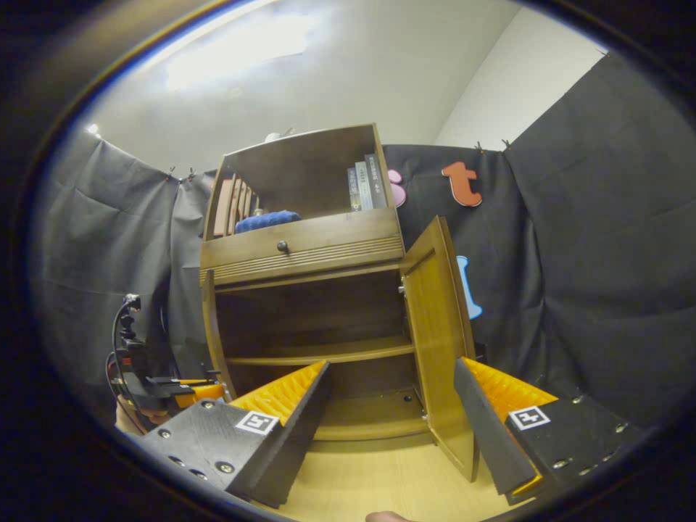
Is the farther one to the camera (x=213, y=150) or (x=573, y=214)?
(x=213, y=150)

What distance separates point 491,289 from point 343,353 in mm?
676

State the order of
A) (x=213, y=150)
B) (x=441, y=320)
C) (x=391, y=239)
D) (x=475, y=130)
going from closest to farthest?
(x=441, y=320)
(x=391, y=239)
(x=475, y=130)
(x=213, y=150)

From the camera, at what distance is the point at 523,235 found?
2.807 feet

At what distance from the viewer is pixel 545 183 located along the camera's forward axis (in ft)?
2.42

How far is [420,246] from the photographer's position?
1.012 ft

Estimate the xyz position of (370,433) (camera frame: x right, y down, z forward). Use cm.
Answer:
(3.0, 49.3, 43.1)

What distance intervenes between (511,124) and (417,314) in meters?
1.46

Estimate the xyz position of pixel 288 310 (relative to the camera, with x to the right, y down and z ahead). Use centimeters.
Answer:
(-21.7, 19.8, 80.0)

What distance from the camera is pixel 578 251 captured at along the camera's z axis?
59.0 centimetres

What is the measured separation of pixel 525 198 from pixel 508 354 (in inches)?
34.58

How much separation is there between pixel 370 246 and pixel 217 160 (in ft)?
7.99

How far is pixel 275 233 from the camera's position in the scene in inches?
20.64

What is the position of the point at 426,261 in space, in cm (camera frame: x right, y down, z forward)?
(10.6, 0.0, 29.9)

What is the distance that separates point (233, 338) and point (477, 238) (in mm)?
1008

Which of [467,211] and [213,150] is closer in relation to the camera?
[467,211]

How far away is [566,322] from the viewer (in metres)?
0.64

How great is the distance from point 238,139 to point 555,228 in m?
2.65

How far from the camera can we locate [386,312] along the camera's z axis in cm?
79.5

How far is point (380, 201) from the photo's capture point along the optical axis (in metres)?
0.62

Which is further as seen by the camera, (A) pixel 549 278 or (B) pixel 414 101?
(B) pixel 414 101

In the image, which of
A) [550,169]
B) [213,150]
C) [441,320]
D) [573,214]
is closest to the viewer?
[441,320]

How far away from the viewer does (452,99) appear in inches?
60.03
